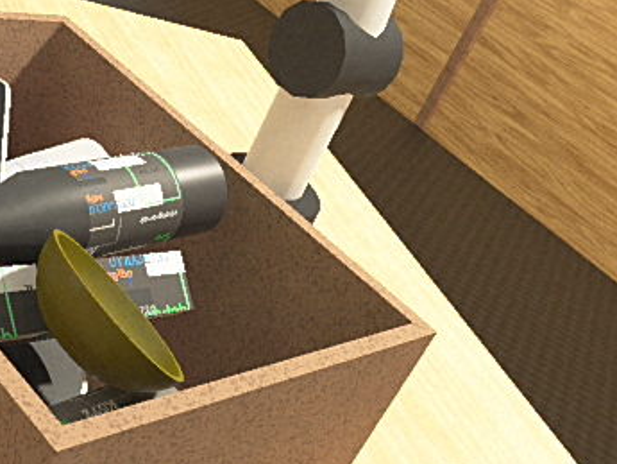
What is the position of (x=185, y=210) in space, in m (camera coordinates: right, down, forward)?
(-0.078, -0.014, 0.666)

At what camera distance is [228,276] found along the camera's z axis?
0.74m

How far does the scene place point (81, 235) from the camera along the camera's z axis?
0.60 meters

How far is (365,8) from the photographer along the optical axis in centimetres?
97.0

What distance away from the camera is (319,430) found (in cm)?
61.7

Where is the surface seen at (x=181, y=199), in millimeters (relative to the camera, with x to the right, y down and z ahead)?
(-80, -21, 661)

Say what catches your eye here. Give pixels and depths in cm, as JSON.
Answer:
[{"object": "bottle", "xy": [79, 208], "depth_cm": 60.1}, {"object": "bowl", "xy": [95, 326], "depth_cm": 51.2}]

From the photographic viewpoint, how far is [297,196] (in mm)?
1068

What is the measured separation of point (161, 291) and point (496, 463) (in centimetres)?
37.2

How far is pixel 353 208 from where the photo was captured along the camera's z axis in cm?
120.4

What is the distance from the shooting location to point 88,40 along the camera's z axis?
0.81 m

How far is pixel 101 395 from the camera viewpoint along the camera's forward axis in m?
0.57
